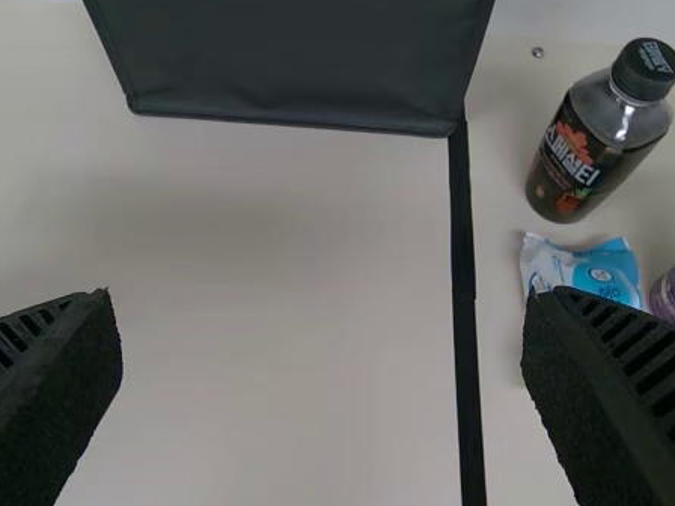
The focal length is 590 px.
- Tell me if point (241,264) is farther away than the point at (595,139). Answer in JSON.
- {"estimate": true}
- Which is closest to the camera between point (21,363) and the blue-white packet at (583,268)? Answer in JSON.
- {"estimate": "point (21,363)"}
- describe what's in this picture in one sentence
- A gripper's two black jaws are over a white surface with a dark panel at the top, a black strip running down from it, and a dark-capped bottle, a blue and white packet and part of a purple item on the right.
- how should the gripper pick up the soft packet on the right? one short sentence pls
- Pinch it gently, since the soft wrapper can crumple or tear.
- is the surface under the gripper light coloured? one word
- Yes
